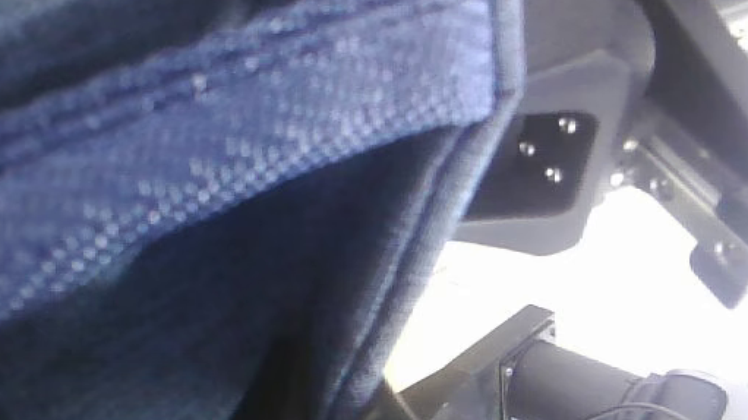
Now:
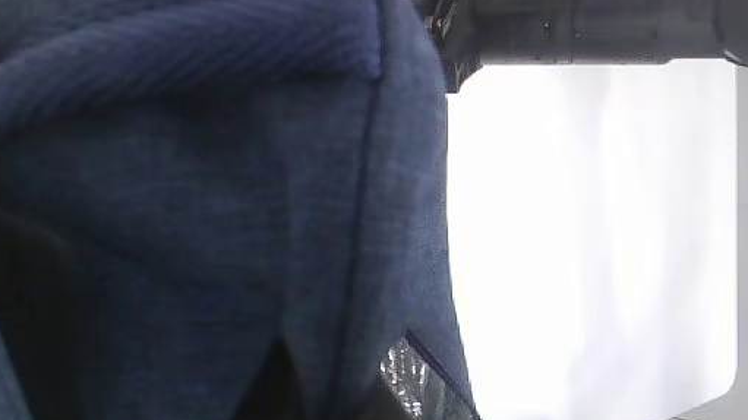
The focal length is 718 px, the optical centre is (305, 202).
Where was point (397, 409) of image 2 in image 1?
on the gripper
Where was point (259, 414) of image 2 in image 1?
on the gripper
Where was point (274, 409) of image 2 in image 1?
on the gripper
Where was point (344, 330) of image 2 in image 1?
moved
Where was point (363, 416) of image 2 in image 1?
on the gripper
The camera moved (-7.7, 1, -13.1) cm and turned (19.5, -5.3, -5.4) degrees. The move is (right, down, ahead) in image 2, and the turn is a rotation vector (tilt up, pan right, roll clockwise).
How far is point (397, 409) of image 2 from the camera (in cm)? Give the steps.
Match in image 1: it moves with the camera, so can't triangulate
Depth by eye: about 9.2 cm
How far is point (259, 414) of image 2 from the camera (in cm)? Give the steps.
Match in image 1: it moves with the camera, so can't triangulate
Depth by eye: about 9.0 cm
